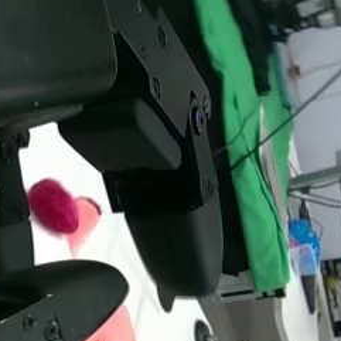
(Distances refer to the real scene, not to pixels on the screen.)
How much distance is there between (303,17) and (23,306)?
1.327 m

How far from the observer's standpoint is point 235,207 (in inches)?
41.65

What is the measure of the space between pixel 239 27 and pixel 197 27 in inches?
9.70

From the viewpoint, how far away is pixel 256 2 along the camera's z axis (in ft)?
4.395

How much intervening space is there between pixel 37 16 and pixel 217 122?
0.897 meters

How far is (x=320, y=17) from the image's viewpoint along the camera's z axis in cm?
130.6

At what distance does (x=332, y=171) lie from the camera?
1.672 m

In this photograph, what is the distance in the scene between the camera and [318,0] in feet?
4.211

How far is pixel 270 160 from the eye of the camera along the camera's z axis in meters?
1.204

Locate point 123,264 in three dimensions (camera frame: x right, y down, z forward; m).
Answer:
(-0.054, 0.107, 0.632)

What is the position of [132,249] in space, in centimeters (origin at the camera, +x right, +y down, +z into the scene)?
(-4.6, 9.5, 66.5)

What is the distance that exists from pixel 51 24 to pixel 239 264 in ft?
3.516

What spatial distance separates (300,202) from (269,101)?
56.4 centimetres

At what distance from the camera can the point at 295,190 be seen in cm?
168.9

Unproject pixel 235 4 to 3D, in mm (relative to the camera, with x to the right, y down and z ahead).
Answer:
(120, -309, 1112)

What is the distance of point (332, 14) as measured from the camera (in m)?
1.265

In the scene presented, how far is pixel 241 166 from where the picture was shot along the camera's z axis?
3.338 feet

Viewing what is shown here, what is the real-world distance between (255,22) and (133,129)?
3.936 ft
